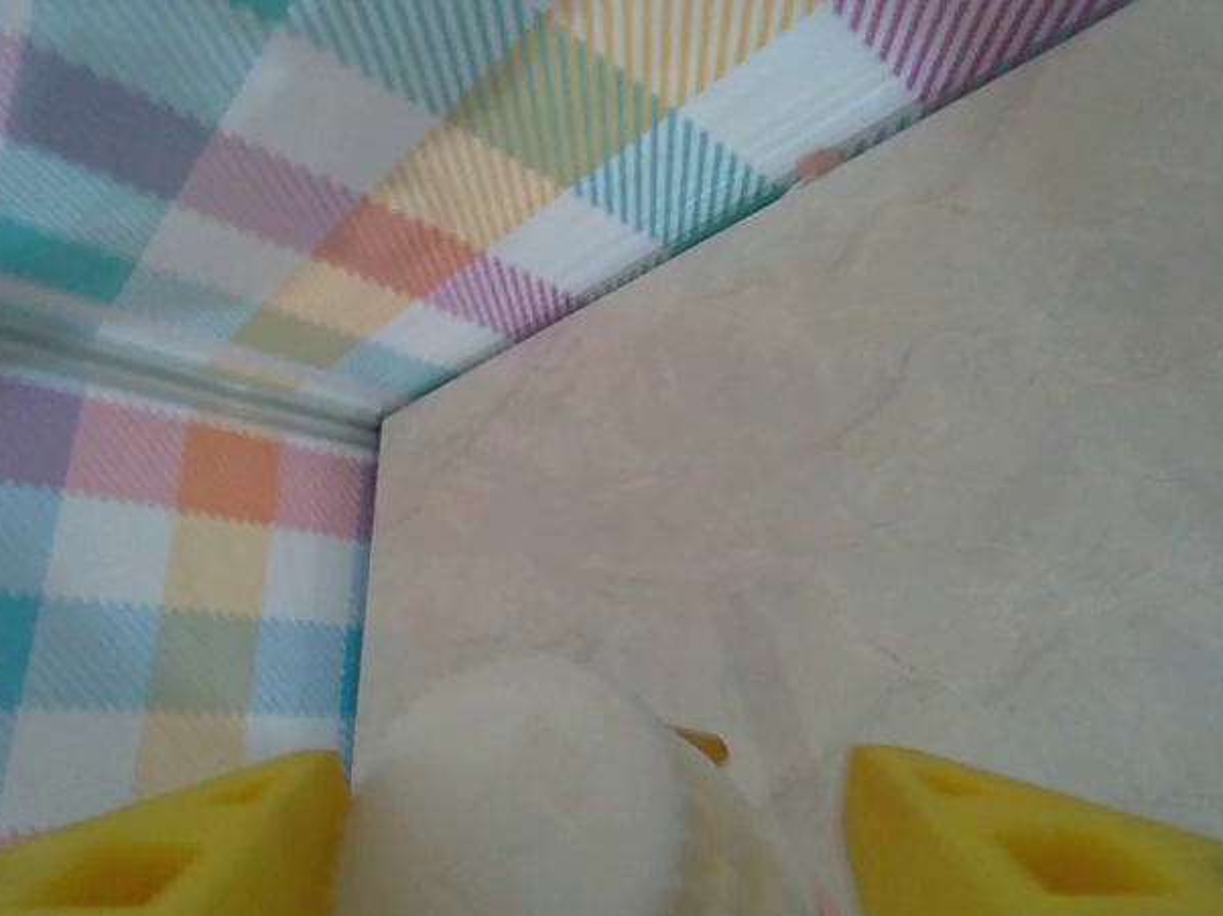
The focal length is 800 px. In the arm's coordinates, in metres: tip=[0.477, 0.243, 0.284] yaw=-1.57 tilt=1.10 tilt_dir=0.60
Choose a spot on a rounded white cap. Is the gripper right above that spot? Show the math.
Rounded white cap: pixel (519, 813)
Going straight down, the gripper lands at: (590, 791)
Error right in the picture ≈ 0.005 m (measured in the arm's xy plane; from this camera angle, the point appears left of the landing spot)
Error up in the picture ≈ -0.003 m
Picture right, in the arm's axes = (cos(yaw), sin(yaw)) = (cos(-1.57), sin(-1.57)) = (0.001, -1.000)
Picture up, in the arm's axes = (-sin(yaw), cos(yaw)) = (1.000, 0.001)
Move = error right × picture right + error up × picture up = 0.005 × (0.001, -1.000) + (-0.003) × (1.000, 0.001) = (-0.003, -0.005) m
New position = tip + move = (0.477, 0.243) + (-0.003, -0.005) = (0.474, 0.238) m
Length of the move = √((-0.003)² + (-0.005)²) = 0.006 m
Lined up (within 0.02 m)? 0.006 < 0.02, so yes
